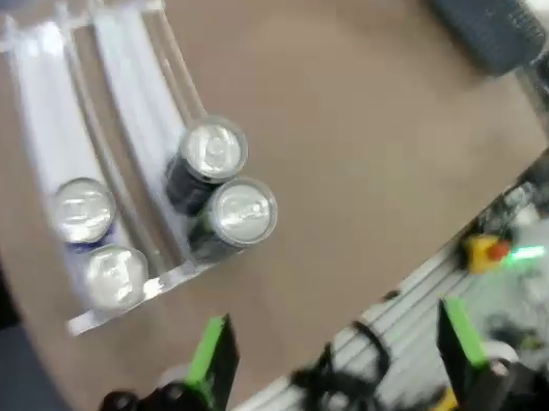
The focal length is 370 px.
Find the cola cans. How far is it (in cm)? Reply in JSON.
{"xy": [226, 185], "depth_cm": 29.0}
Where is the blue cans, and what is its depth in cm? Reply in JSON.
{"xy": [95, 242], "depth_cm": 23.7}
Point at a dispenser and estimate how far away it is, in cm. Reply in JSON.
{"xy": [121, 57], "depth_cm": 40.1}
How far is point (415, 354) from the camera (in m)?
0.69
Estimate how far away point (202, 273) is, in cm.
40.1
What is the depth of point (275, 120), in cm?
49.9
